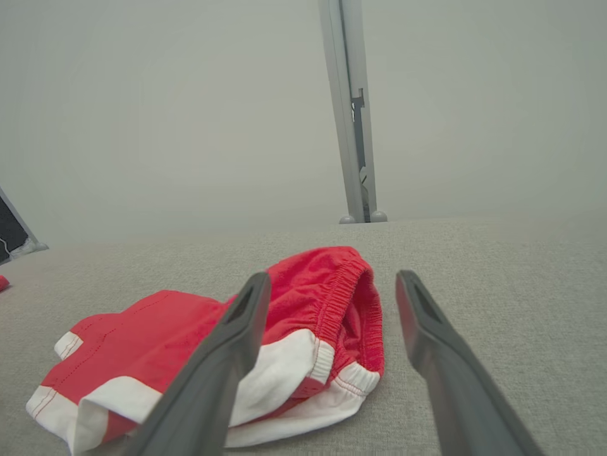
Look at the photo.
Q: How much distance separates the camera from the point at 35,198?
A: 93.1cm
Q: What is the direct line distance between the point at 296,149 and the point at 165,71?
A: 30.5cm
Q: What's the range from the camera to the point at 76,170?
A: 85.3cm
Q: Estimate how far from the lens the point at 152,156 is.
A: 78.4cm
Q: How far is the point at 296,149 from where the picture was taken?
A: 69.5cm
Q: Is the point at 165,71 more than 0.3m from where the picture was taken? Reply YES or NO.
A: YES
